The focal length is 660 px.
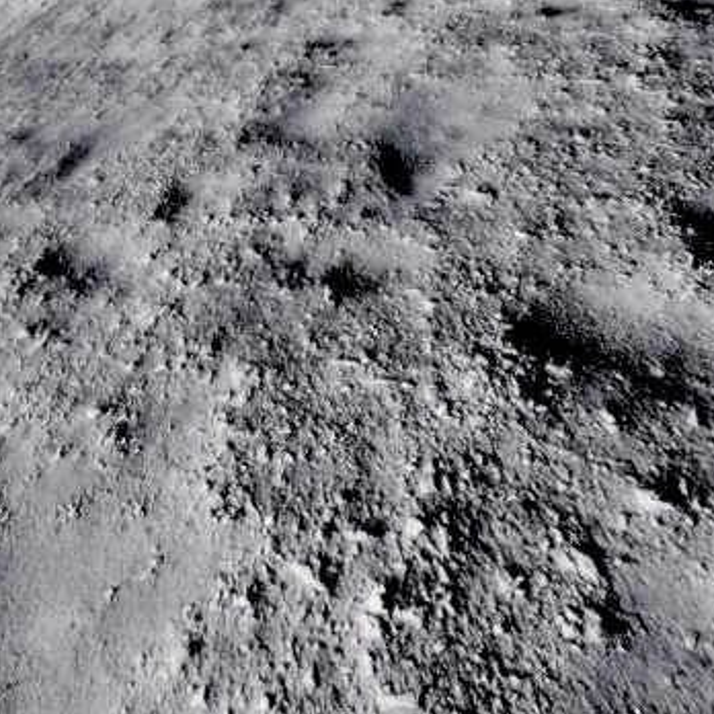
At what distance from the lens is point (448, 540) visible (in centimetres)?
258

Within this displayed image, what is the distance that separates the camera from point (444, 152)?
4642 mm

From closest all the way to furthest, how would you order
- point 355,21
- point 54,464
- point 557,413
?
point 557,413 < point 54,464 < point 355,21

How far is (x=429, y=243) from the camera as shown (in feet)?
12.8

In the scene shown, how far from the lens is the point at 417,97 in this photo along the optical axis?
18.0 ft

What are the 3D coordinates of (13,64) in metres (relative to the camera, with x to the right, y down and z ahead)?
(-6.30, -5.41, 11.65)

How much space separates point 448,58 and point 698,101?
102 inches

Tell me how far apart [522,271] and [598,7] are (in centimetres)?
391

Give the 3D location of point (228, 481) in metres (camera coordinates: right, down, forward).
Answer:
(-0.57, 0.54, 3.14)

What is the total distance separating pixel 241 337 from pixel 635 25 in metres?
4.33

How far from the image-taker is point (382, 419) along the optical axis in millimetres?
3084

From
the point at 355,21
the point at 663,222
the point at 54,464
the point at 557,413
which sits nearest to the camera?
the point at 557,413

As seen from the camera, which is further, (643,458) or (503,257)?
(503,257)

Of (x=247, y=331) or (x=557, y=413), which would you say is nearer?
(x=557, y=413)

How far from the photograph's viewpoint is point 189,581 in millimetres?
2841

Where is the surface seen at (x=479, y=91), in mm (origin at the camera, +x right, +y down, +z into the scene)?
(1031, -2244, 5201)

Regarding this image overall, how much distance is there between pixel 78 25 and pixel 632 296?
13.2 meters

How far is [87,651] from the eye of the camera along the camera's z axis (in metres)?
2.78

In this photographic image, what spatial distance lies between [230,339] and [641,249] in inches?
91.4

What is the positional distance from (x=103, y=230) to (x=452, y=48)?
3.69m

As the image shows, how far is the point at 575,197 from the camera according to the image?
12.4 feet

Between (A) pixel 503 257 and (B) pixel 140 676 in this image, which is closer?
(B) pixel 140 676

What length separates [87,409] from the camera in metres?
3.85
